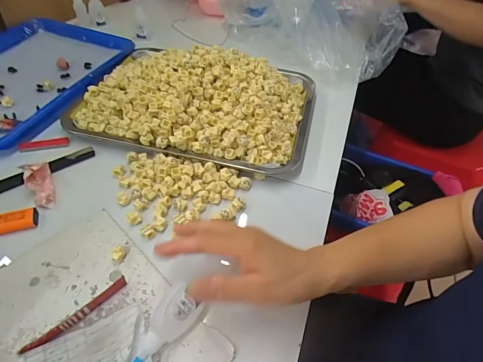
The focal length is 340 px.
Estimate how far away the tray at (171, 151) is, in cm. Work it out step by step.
Edge pixels: (70, 106), (306, 152)
Real size ≈ 37.0 cm
Size in pixels = √((306 - 70)² + (152 - 106)²) = 240 px
Depth = focal length · real size / size in pixels = 340 · 37.0 / 240 = 52.4 cm
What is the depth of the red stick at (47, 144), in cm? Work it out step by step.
Edge pixels: (18, 147), (69, 141)
Real size ≈ 7.3 cm
Size in pixels = √((69 - 18)² + (147 - 141)²) = 51 px
Depth = focal length · real size / size in pixels = 340 · 7.3 / 51 = 48.7 cm
